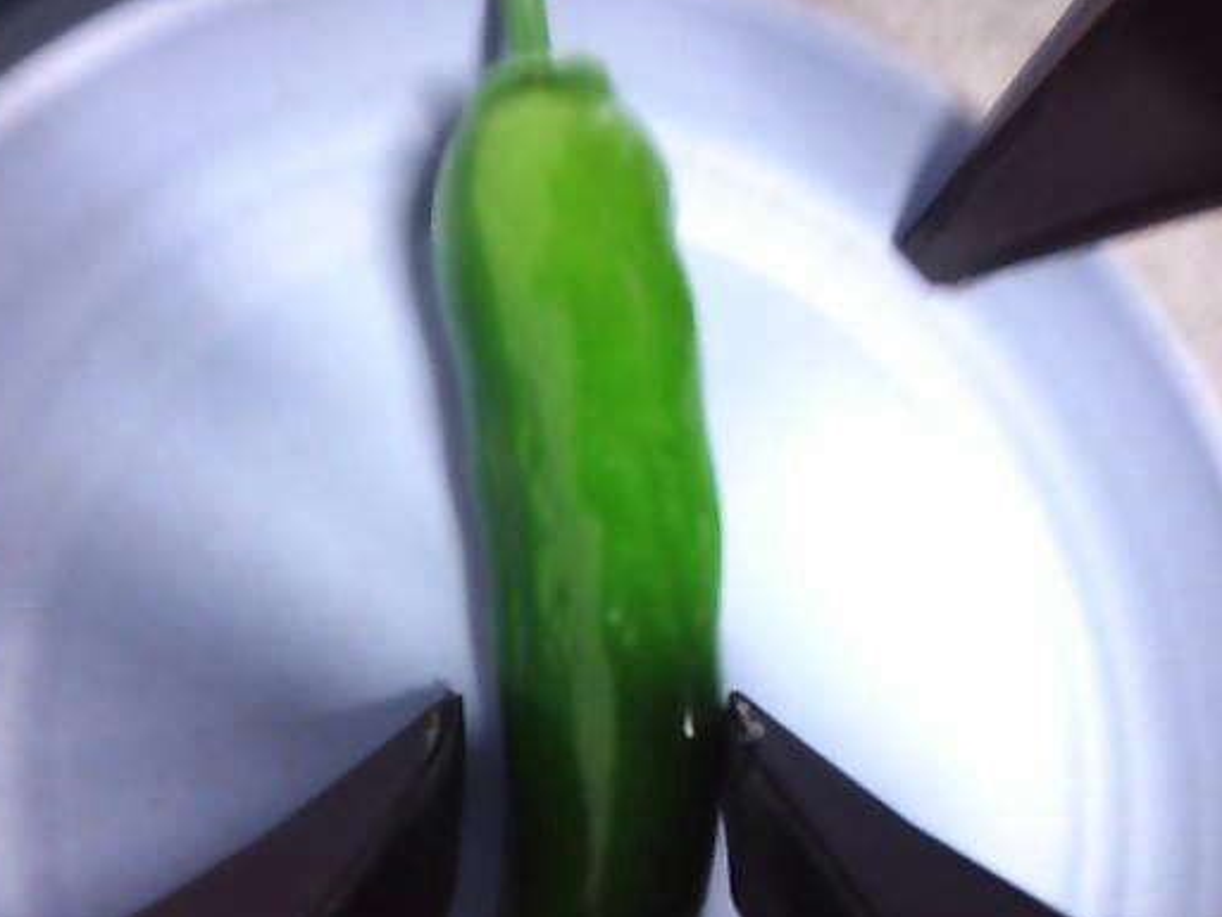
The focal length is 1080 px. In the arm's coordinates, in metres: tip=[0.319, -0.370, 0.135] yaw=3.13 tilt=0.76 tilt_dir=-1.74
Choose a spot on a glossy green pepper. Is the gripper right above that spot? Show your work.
Glossy green pepper: pixel (563, 287)
Going straight down, the gripper lands at: (593, 731)
Offset right in the picture ≈ -0.007 m
Offset up in the picture ≈ 0.049 m
Picture right, in the arm's axes = (cos(yaw), sin(yaw)) = (cos(3.13), sin(3.13)) = (-1.000, 0.012)
Picture up, in the arm's axes = (-sin(yaw), cos(yaw)) = (-0.012, -1.000)
Move = offset right × picture right + offset up × picture up = -0.007 × (-1.000, 0.012) + 0.049 × (-0.012, -1.000) = (0.006, -0.049) m
New position = tip + move = (0.319, -0.370) + (0.006, -0.049) = (0.325, -0.419) m
Distance to move = √(0.006² + (-0.049)²) = 0.049 m
Lined up (within 0.02 m)? 0.049 ≥ 0.02, so no
